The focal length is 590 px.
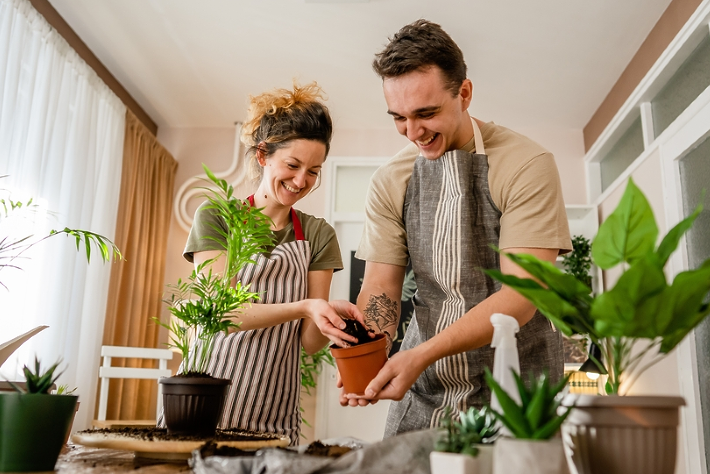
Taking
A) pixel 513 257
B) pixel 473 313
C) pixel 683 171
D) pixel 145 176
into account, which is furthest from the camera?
pixel 145 176

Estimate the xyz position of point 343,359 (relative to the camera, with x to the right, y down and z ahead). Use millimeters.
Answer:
(-21, 222, 1065)

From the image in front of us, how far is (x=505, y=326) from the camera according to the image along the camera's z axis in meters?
0.80

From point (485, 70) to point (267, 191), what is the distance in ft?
8.08

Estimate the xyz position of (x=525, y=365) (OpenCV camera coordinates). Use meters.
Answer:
(0.40, 0.30, 1.39)

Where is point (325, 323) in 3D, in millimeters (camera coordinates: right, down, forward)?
(-63, 182, 1247)

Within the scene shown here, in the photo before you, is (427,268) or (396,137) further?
(396,137)

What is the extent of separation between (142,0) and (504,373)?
10.3 feet

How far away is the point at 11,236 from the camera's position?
9.29ft

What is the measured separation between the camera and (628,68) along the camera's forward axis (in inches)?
142

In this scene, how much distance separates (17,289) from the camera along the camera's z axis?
2.90 meters

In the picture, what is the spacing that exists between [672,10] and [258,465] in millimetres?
3271

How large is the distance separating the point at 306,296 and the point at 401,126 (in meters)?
0.56

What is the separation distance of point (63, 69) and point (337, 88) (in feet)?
5.53

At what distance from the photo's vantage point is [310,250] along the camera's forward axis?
1.76m

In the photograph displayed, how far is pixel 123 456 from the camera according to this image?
38.9 inches

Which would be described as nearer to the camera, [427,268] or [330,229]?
[427,268]

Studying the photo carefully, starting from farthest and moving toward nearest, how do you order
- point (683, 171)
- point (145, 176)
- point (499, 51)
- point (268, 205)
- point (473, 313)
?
1. point (145, 176)
2. point (499, 51)
3. point (683, 171)
4. point (268, 205)
5. point (473, 313)

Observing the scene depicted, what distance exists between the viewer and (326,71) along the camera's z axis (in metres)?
3.88

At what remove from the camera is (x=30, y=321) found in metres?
2.99

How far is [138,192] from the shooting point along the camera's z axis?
4125mm

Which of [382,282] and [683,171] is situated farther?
[683,171]

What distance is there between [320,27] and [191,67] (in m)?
1.01
